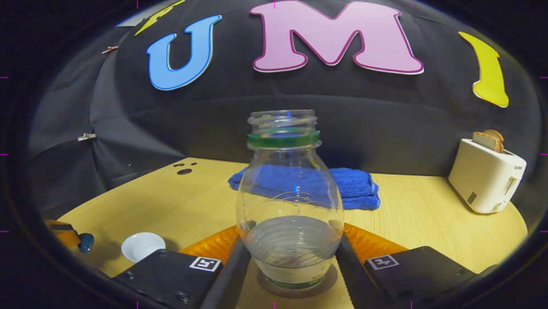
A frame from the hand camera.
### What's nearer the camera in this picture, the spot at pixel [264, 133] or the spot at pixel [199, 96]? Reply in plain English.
Looking at the spot at pixel [264, 133] and the spot at pixel [199, 96], the camera sits closer to the spot at pixel [264, 133].

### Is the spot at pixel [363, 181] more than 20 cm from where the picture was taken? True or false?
true

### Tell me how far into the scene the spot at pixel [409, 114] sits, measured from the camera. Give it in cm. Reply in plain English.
The spot at pixel [409, 114] has a depth from the camera of 26.5 cm.

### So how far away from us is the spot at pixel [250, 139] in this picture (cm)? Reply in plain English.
Measured from the camera, the spot at pixel [250, 139] is 9.1 cm away.

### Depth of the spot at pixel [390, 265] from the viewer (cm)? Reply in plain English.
The z-distance from the camera to the spot at pixel [390, 265] is 5.0 cm.

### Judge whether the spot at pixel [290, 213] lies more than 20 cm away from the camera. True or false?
false

